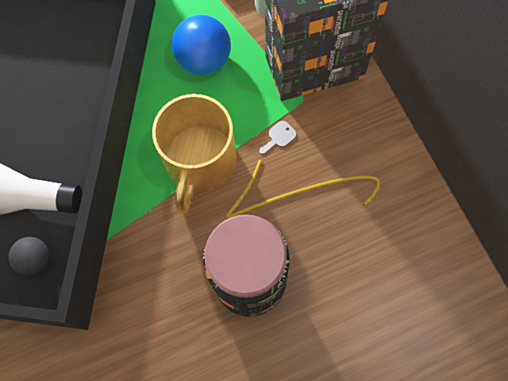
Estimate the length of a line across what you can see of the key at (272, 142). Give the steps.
Physical size ≈ 4.6 cm
Endpoints: (262, 153), (290, 125)
Size in pixels = sqrt((290 - 262)^2 + (153 - 125)^2) = 40 px
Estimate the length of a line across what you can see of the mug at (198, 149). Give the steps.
Physical size ≈ 10.7 cm
Endpoints: (180, 96), (212, 189)
Size in pixels = sqrt((212 - 180)^2 + (189 - 96)^2) = 98 px
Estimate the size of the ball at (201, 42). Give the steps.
Physical size ≈ 6.5 cm
Endpoints: (201, 14), (201, 75)
Size in pixels = 75 - 14 = 61 px
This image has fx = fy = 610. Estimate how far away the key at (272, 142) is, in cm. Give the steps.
Distance from the camera = focal length * physical size / size in pixels = 610 * 4.6 / 40 = 70.2 cm
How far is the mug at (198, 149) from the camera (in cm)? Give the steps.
Distance from the camera = focal length * physical size / size in pixels = 610 * 10.7 / 98 = 66.6 cm
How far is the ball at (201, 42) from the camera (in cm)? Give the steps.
Distance from the camera = focal length * physical size / size in pixels = 610 * 6.5 / 61 = 65.0 cm
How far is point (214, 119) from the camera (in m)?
0.66
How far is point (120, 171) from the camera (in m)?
0.68
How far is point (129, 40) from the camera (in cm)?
65.8
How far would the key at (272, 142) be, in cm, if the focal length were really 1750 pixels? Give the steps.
Distance from the camera = focal length * physical size / size in pixels = 1750 * 4.6 / 40 = 201.2 cm
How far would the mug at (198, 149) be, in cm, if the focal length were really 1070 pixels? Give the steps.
Distance from the camera = focal length * physical size / size in pixels = 1070 * 10.7 / 98 = 116.8 cm
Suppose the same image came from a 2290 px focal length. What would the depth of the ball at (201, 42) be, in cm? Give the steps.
Distance from the camera = focal length * physical size / size in pixels = 2290 * 6.5 / 61 = 244.0 cm
